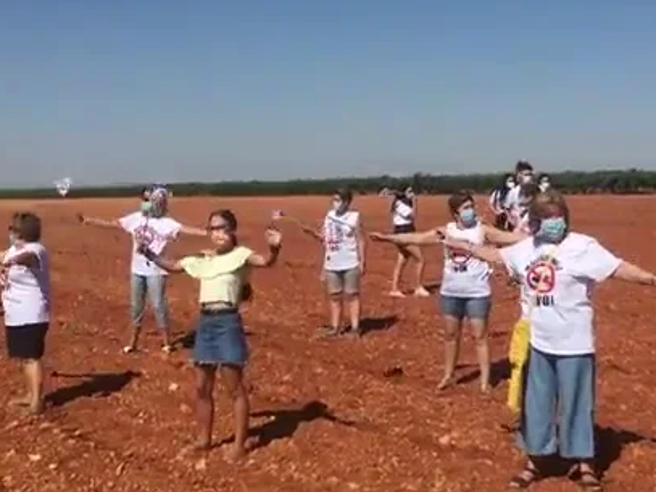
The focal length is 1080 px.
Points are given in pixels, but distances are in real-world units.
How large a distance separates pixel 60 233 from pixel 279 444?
28555 mm

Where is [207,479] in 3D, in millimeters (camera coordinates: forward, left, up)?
(7985, 884, -1710)

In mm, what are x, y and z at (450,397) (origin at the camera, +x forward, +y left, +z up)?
(10208, -1154, -1427)

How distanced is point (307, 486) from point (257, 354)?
204 inches

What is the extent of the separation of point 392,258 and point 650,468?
17.4 metres

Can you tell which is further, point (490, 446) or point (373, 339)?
point (373, 339)

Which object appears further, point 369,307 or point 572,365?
point 369,307

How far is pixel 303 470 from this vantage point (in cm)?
815

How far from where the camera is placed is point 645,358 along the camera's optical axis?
40.2ft

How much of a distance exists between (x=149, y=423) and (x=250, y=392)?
1391mm

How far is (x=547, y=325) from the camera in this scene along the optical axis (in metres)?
7.10

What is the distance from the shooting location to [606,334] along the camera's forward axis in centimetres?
1392

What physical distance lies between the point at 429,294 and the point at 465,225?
8.33 m

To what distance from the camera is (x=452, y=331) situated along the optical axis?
10149mm

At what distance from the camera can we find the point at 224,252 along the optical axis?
819 cm

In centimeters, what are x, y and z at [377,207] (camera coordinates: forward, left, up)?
(5034, -233, 180)

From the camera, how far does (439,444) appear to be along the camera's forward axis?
8724 mm

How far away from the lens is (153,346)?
13233mm

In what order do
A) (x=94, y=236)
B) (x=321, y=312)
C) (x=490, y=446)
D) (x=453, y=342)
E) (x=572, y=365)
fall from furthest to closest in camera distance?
(x=94, y=236) > (x=321, y=312) > (x=453, y=342) > (x=490, y=446) > (x=572, y=365)

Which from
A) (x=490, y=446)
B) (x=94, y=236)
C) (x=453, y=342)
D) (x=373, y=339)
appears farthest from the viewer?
(x=94, y=236)

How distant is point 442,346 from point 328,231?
1.97 m

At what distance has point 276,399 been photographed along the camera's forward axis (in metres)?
10.6

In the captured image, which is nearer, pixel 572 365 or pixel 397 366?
pixel 572 365
